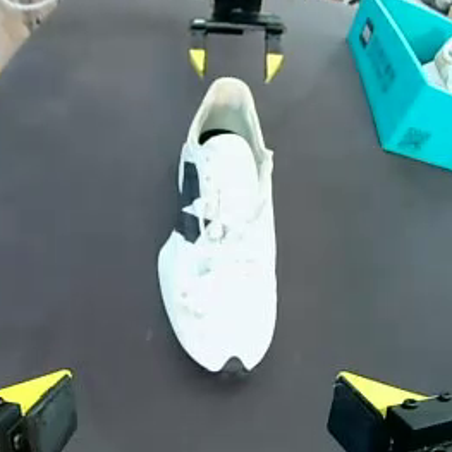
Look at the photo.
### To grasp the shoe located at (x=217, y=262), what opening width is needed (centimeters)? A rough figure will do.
9 cm

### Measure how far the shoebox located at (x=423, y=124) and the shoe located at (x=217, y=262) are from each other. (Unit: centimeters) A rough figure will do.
38 cm

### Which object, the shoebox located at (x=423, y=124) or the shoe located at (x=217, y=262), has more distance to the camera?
the shoebox

